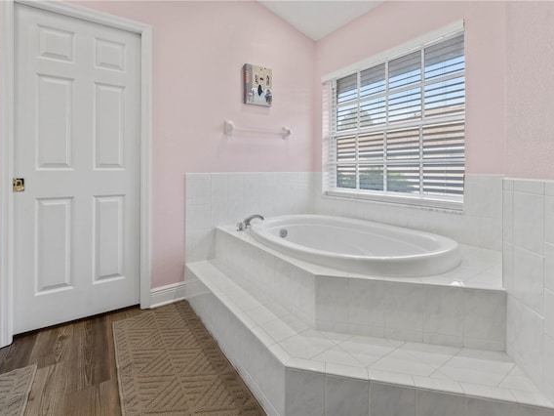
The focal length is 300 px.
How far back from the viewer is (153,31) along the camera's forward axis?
217cm

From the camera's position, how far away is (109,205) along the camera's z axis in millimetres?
2088

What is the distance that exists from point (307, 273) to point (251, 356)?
0.46 m

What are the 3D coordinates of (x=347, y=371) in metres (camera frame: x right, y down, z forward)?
(0.27, 0.61, 1.11)

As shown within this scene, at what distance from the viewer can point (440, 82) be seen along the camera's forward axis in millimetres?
2157

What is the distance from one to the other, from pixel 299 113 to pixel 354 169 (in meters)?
0.81

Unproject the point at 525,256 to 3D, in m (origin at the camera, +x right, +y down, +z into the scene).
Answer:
(0.96, 0.19, 1.16)

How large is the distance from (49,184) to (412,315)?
2.20m

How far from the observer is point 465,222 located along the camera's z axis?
2003 millimetres

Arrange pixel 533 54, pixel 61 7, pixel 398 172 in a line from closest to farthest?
pixel 533 54
pixel 61 7
pixel 398 172

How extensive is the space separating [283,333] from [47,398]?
1097 millimetres

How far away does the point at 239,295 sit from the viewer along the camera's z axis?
5.78 ft

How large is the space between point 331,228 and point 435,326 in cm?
144

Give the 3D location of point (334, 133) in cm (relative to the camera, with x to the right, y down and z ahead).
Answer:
(59, -77, 306)

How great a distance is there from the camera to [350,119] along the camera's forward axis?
290 centimetres

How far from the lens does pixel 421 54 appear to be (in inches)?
88.2

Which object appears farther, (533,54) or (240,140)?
(240,140)

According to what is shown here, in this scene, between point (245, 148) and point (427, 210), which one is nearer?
point (427, 210)

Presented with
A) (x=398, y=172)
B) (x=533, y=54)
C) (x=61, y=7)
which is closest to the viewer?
(x=533, y=54)

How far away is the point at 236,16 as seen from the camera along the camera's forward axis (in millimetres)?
2579

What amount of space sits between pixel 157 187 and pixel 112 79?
0.79 m

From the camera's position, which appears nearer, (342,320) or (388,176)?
(342,320)

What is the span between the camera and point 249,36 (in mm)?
2660
